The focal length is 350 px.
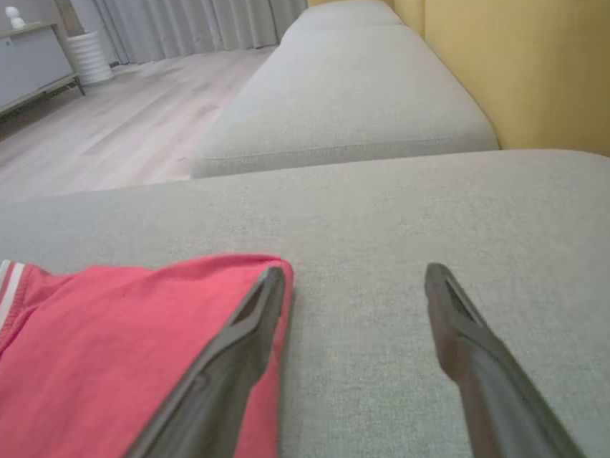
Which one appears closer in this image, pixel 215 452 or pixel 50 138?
pixel 215 452

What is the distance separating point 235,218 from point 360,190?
0.438 feet

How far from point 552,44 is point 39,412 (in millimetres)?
654

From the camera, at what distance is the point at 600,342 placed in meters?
0.194

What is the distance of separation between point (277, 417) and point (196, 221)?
0.230m

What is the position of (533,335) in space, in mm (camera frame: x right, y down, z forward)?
(147, 68, 206)

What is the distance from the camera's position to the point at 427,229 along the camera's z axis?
30.5 centimetres

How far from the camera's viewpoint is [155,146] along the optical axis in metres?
1.726

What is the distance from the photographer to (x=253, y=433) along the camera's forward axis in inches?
7.04

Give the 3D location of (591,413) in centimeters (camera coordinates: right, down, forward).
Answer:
(15.5, 10.0, 16.5)

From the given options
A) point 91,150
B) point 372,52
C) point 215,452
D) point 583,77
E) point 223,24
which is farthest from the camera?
point 223,24

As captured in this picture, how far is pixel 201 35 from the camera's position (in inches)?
140.51

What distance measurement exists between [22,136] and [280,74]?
205.5cm

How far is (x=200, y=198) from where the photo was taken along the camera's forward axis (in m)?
0.426

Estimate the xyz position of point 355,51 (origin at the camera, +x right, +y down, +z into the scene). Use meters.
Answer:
(0.144, -0.503, 1.011)

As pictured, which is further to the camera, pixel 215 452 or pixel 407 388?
pixel 407 388

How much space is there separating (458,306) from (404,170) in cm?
35.0

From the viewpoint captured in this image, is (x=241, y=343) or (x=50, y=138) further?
(x=50, y=138)

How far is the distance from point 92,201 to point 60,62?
283.7 centimetres

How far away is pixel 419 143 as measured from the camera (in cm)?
57.2

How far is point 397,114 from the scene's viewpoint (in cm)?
61.7

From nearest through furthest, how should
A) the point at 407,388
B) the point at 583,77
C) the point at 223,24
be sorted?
the point at 407,388
the point at 583,77
the point at 223,24

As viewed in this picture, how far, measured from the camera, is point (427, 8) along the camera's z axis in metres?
1.304
